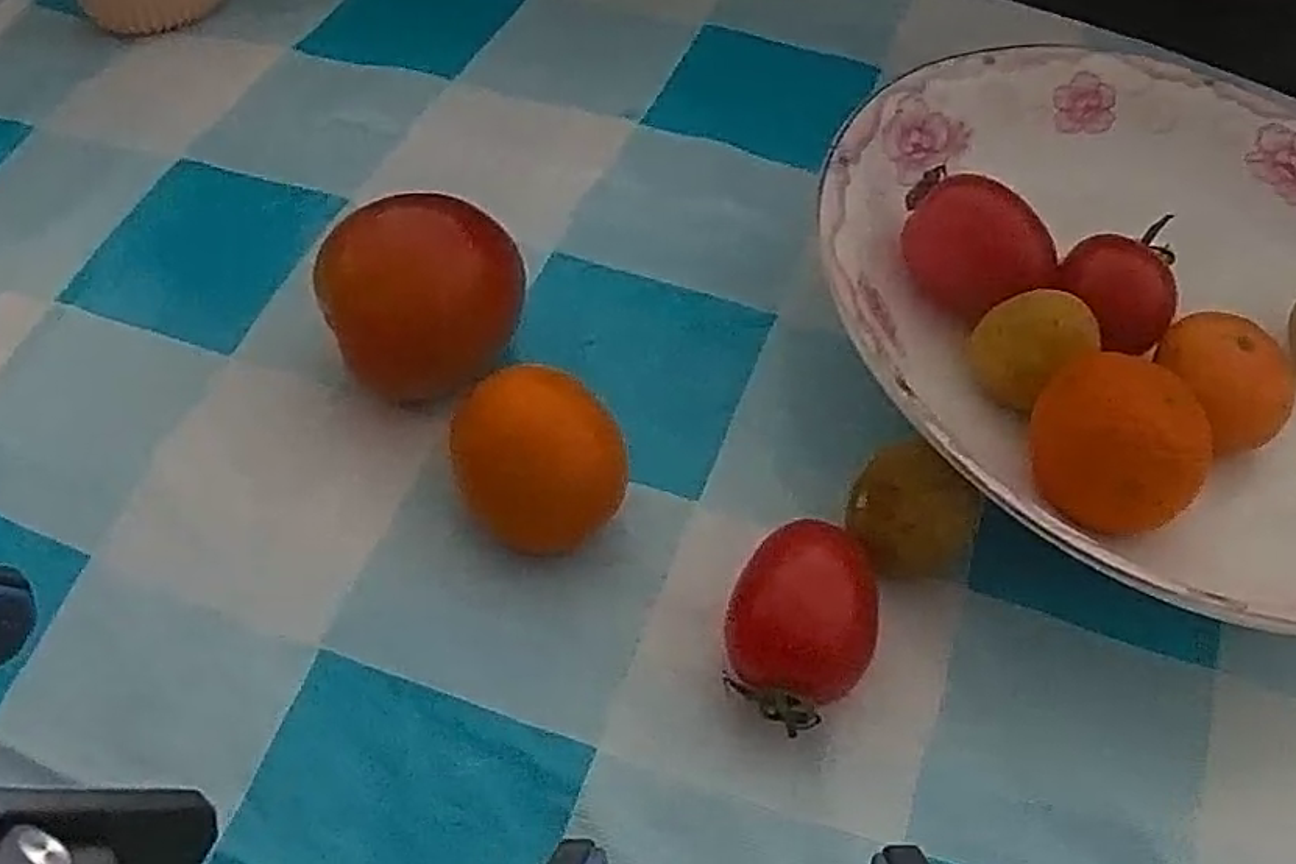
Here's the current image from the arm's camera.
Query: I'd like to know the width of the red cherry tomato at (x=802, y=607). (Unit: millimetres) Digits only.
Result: 28
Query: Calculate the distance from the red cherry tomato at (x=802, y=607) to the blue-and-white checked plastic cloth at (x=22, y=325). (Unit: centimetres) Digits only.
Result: 20.2
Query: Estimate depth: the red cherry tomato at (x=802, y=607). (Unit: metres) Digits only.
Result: 0.201
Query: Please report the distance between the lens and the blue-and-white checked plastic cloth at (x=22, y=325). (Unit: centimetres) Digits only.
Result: 24.0
